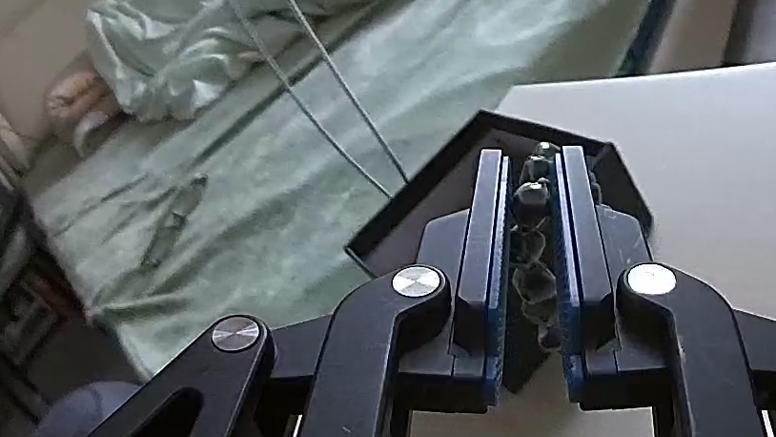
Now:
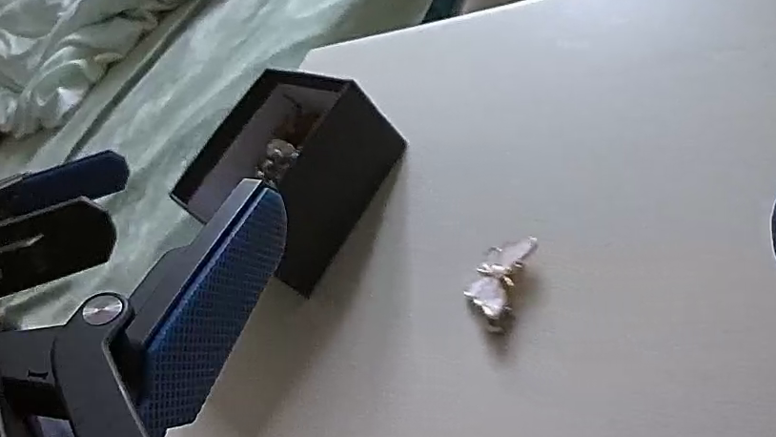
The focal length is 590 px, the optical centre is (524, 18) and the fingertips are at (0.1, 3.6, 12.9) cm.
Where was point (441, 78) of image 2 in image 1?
[690, 141]
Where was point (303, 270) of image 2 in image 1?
[519, 359]
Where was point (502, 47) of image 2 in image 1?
[752, 110]
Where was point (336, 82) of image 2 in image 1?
[569, 137]
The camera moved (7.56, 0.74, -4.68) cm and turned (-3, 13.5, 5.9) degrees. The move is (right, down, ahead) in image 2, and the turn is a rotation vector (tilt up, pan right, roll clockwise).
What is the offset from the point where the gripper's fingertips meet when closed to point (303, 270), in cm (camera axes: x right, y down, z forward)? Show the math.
Match in image 1: (519, 359)
Lens distortion: too large to triangulate
Depth ≈ 27.8 cm
Right of the camera ≈ -11.8 cm
Down from the camera ≈ 13.4 cm
Offset = (right, down, depth) − fingertips = (-11.8, 13.4, 27.8) − (0.1, 3.6, 12.9) = (-11.9, 9.8, 14.9) cm
Is that point where the fingertips would close? no
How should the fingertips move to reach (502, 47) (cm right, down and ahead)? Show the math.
Match in image 1: (752, 110)
Lens distortion: too large to triangulate
Depth ≈ 37.3 cm
Right of the camera = (x − centre x) × depth / focal length = (502 − 524) × 37.3 / 590 = -1.4 cm
Down from the camera = (y − centre y) × depth / focal length = (47 − 18) × 37.3 / 590 = 1.8 cm
Offset = (right, down, depth) − fingertips = (-1.4, 1.8, 37.3) − (0.1, 3.6, 12.9) = (-1.5, -1.8, 24.4) cm
Is that point where the fingertips would close? no
